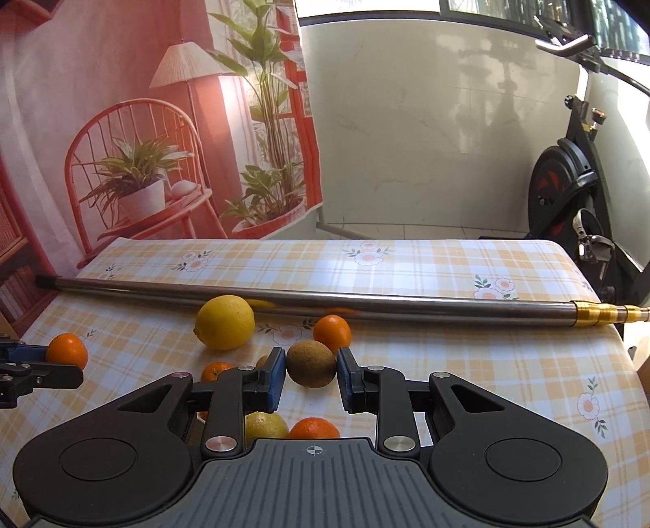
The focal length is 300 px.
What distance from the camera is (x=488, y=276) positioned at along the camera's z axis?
1.144 ft

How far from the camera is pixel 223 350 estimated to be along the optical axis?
12.00 inches

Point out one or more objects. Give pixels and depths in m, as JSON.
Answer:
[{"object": "kiwi", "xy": [312, 364], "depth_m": 0.131}]

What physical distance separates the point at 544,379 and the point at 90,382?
19.94 inches

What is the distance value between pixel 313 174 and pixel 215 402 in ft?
3.948

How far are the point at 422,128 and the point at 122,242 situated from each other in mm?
1194

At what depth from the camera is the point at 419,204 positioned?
4.394ft

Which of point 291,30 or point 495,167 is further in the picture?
point 495,167

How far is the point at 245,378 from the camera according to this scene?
0.098 metres

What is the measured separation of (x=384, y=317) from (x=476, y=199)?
49.17 inches

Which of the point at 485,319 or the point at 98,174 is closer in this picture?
the point at 485,319

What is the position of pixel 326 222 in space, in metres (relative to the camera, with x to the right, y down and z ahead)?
(0.070, -0.302, 1.480)

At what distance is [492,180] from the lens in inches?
45.82

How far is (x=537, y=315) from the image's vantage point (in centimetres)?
25.7

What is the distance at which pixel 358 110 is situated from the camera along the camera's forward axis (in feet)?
3.715

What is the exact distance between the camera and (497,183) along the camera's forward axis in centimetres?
116.3

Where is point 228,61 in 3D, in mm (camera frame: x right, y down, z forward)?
(-256, -689, 726)

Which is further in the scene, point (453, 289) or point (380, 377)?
point (453, 289)
